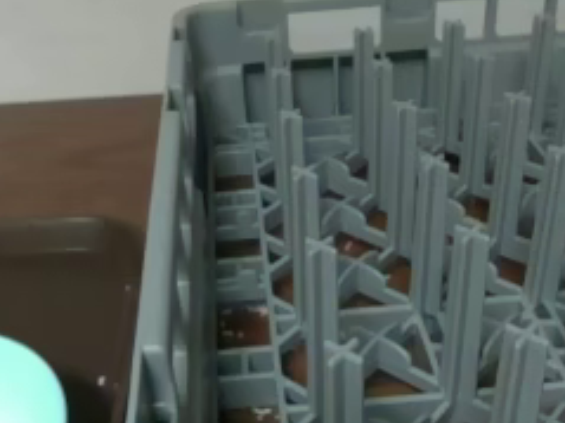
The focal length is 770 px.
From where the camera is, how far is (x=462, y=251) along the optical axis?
26.9cm

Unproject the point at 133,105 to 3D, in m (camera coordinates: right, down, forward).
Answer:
(-0.116, -0.083, 0.593)

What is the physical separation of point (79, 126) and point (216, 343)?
0.28 metres

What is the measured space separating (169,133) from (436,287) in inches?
5.33

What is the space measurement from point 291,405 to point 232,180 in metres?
0.20

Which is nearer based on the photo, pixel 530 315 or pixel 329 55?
pixel 530 315

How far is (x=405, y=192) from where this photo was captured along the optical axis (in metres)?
0.38

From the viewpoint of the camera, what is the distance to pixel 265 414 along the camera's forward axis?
1.025ft

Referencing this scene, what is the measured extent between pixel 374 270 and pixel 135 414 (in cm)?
19.0

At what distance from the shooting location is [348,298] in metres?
0.37

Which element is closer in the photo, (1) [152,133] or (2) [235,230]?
(2) [235,230]

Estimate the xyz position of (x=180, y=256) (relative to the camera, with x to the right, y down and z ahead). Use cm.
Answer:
(-3.7, 1.6, 27.5)

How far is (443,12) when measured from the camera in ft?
1.69

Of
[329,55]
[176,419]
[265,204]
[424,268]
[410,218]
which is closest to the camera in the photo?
[176,419]

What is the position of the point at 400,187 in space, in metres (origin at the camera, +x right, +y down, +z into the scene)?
(0.058, -0.012, 0.382)

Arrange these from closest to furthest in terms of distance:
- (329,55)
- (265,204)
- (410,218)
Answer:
1. (410,218)
2. (265,204)
3. (329,55)

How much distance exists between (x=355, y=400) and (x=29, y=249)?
264mm

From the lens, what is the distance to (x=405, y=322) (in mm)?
346

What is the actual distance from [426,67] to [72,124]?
0.859 feet

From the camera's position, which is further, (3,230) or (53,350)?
(3,230)

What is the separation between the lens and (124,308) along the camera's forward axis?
0.38m

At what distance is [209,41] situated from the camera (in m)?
0.48

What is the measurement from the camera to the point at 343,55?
499 mm
